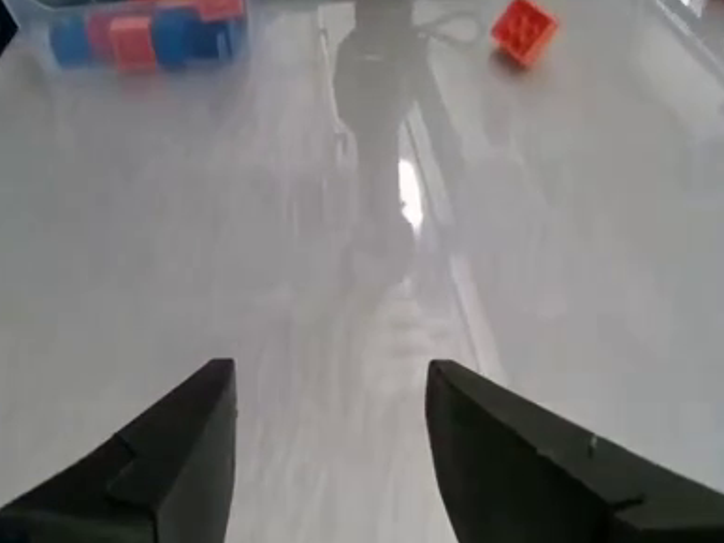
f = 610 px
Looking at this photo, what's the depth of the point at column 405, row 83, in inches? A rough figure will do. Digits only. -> 18
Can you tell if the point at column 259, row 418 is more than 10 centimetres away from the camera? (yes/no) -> Yes.
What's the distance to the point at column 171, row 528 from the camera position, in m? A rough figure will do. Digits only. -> 0.06
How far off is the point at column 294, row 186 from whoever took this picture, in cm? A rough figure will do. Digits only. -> 37
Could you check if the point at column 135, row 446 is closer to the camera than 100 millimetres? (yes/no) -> Yes.
